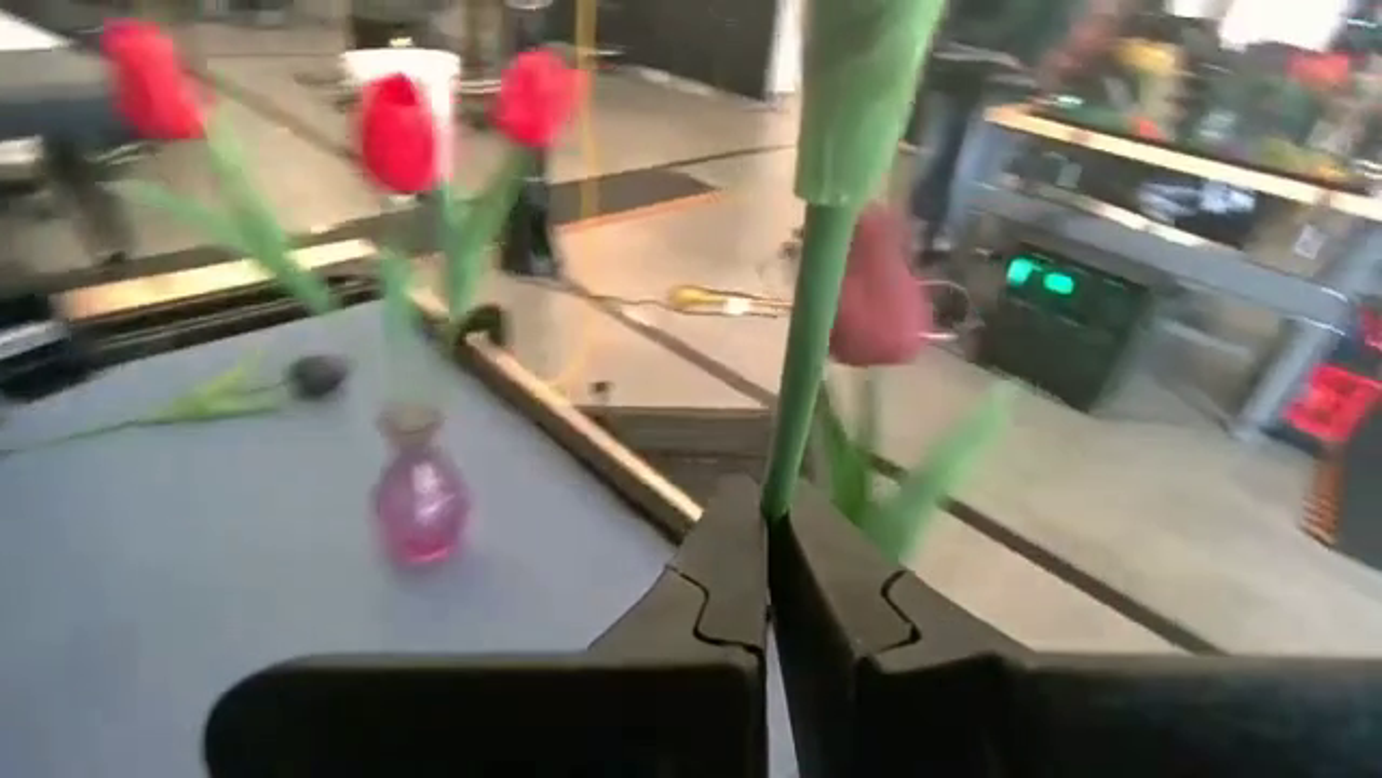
As for the pink vase near x=419, y=493 and the flower near x=400, y=141, the farther away is the pink vase.
The physical length of the flower near x=400, y=141 comes to roughly 4.5 centimetres.
The flower near x=400, y=141 has a width of 2.8 centimetres.
